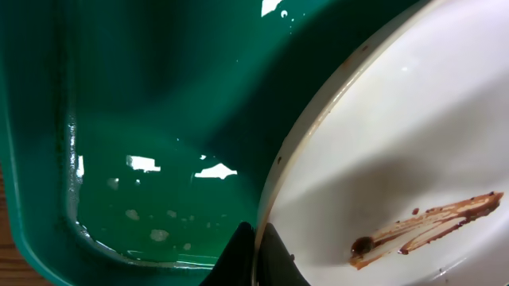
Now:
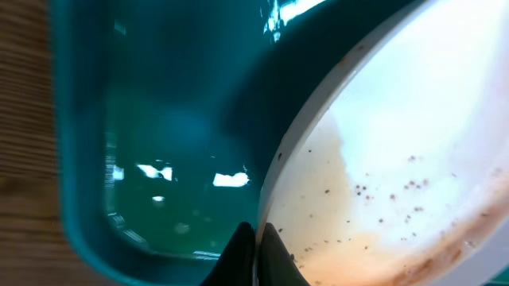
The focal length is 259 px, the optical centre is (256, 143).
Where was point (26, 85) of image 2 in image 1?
out of view
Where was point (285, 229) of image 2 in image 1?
hidden
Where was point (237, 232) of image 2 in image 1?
on the gripper
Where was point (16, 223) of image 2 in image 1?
out of view
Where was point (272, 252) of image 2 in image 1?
on the gripper
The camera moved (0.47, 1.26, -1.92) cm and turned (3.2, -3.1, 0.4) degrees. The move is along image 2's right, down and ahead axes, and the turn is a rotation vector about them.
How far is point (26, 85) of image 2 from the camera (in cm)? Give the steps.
Match in image 1: out of view, so can't triangulate
Estimated depth ≈ 10.6 cm
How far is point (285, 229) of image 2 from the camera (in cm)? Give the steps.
Match in image 1: hidden, so can't triangulate
Estimated depth ≈ 10.6 cm
